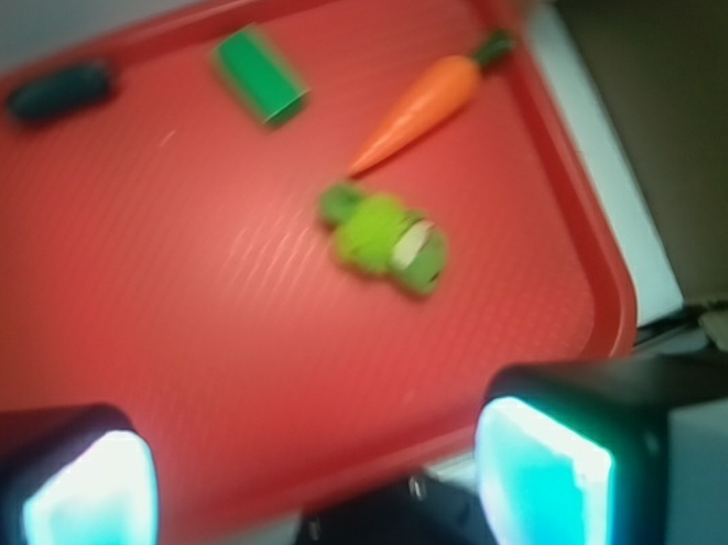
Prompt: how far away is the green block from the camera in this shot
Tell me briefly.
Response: About 26.9 cm.

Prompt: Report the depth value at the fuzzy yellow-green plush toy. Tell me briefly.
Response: Maybe 24.5 cm.

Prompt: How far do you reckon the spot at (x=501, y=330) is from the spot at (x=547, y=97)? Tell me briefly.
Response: roughly 14.7 cm

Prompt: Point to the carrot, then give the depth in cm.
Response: (x=422, y=106), 26.8 cm

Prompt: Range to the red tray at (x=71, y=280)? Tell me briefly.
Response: Depth: 25.3 cm.

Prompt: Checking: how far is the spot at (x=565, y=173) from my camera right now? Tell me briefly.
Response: 28.0 cm from the camera.

